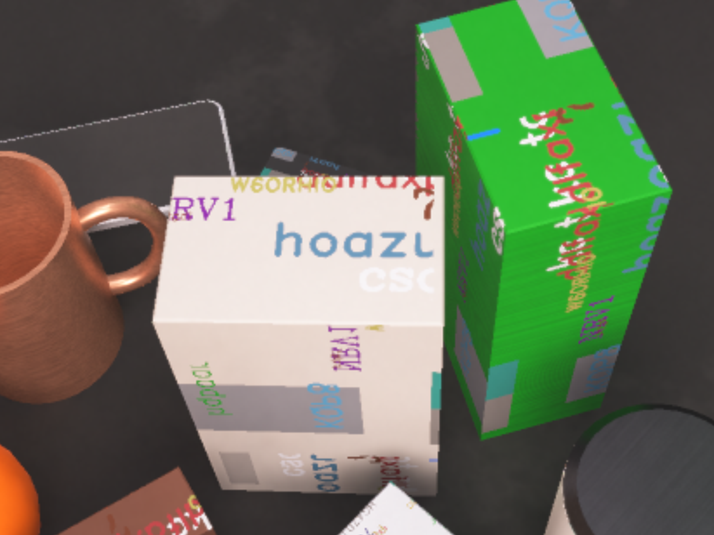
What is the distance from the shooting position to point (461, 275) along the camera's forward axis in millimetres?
455

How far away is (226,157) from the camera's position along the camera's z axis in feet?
1.946

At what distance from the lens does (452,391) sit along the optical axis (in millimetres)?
523

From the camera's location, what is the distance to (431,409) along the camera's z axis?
41.9cm

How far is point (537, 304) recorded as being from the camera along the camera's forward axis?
414mm

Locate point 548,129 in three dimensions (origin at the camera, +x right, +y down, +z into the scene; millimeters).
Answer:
(65, -47, 388)

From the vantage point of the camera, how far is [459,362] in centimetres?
51.0

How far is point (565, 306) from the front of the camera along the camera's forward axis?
0.421m

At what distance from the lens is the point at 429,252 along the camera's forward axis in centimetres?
37.9

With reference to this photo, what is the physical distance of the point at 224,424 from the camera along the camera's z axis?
17.31 inches
